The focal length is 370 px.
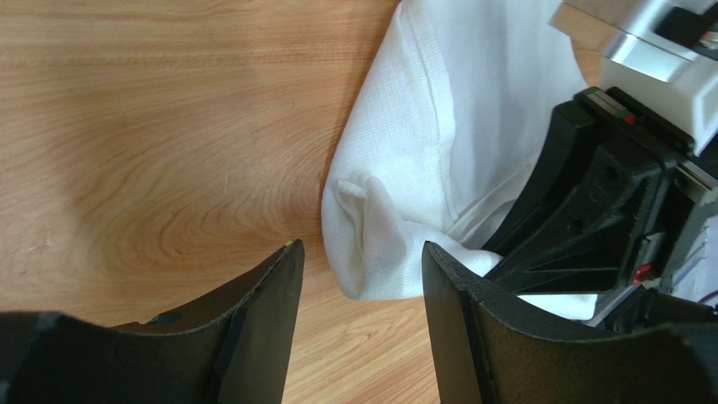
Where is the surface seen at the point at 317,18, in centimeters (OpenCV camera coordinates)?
(-2.1, -8.5, 16.5)

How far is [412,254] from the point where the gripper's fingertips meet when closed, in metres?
0.031

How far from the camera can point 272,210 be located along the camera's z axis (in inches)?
6.48

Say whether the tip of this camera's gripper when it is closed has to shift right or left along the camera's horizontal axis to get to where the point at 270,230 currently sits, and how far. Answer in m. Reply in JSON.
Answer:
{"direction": "left", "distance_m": 0.042}

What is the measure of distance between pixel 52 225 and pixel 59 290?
0.023m

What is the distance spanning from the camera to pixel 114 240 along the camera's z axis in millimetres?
131

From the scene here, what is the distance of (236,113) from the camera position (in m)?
0.150

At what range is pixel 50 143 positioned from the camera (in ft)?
0.384

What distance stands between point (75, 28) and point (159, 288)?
94 mm

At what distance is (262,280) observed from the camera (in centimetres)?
10.1

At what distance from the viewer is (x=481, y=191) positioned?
244 mm

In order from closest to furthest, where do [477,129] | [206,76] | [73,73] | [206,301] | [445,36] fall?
[206,301] → [73,73] → [206,76] → [445,36] → [477,129]

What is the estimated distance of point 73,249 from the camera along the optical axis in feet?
0.407

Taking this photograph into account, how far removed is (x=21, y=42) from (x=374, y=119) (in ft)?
0.434

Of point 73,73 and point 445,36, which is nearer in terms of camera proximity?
point 73,73

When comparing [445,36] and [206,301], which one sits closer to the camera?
[206,301]

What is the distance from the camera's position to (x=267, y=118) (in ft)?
0.518

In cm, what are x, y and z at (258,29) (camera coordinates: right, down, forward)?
(-4.4, -7.3, 15.0)

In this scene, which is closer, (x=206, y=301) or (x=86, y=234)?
(x=206, y=301)

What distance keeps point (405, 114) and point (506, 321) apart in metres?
0.139

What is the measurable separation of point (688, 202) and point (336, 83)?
0.161 meters

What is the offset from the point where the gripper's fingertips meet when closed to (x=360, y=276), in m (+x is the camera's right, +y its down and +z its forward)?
(-0.001, 0.014, 0.023)

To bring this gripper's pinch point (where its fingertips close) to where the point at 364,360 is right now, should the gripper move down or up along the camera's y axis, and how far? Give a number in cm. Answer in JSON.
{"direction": "down", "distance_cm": 7.0}

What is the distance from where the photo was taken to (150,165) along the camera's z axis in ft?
0.441

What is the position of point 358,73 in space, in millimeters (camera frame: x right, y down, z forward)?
(-3, -66, 181)

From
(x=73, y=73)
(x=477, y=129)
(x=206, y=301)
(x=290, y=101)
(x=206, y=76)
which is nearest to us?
(x=206, y=301)

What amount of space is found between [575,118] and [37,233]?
220 millimetres
